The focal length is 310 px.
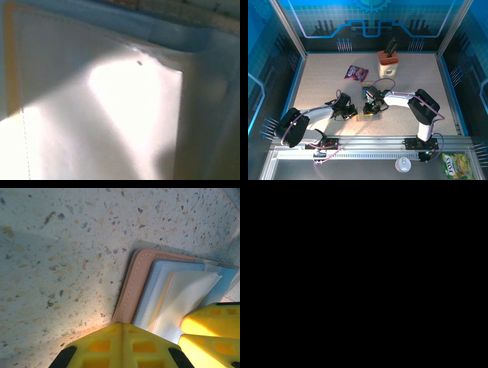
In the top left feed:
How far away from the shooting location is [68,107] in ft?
0.299

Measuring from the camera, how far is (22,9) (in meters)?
0.088

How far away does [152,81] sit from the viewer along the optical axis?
74 mm

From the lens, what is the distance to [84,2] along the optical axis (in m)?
0.080

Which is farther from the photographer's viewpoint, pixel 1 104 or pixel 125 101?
pixel 1 104

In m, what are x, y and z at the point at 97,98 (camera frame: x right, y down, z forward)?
(-0.006, 0.002, 0.084)

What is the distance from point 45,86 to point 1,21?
0.079 feet

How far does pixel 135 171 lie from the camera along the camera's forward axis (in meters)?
0.087

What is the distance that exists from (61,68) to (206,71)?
0.039 meters

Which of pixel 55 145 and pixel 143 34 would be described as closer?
pixel 143 34

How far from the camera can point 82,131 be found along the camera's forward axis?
0.092m

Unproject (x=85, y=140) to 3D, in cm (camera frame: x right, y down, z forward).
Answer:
(-1.0, 1.5, 9.2)

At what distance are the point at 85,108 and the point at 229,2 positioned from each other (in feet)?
0.149

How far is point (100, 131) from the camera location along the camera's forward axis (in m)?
0.088

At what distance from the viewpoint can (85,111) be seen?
88mm

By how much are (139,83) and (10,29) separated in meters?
0.044

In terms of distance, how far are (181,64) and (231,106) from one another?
15 mm

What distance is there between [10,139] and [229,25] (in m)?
0.084

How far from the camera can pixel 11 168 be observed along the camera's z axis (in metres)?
0.120

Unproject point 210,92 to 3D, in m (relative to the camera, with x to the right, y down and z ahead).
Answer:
(0.020, 0.001, 0.071)
